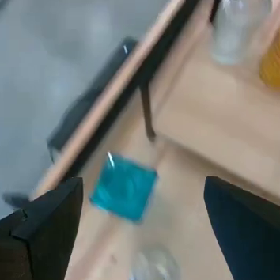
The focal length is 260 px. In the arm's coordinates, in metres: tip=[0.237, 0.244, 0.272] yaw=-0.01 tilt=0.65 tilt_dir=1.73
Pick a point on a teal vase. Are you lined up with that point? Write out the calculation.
Teal vase: at (124, 188)
Spot straight below the gripper: (156, 211)
Offset right in the image ≈ -0.036 m
Offset up in the image ≈ 0.025 m
Image right, in the arm's axes = (cos(yaw), sin(yaw)) = (cos(-0.01), sin(-0.01)) = (1.000, -0.010)
Image up, in the arm's axes = (-sin(yaw), cos(yaw)) = (0.010, 1.000)
Move = offset right * image right + offset up * image up = -0.036 * (1.000, -0.010) + 0.025 * (0.010, 1.000) = (-0.036, 0.025) m
Target = tip + move = (0.237, 0.244) + (-0.036, 0.025) = (0.201, 0.269) m
Length of the move = sqrt((-0.036)^2 + 0.025^2) = 0.044 m
Lined up (within 0.02 m)? 0.044 >= 0.02, so no
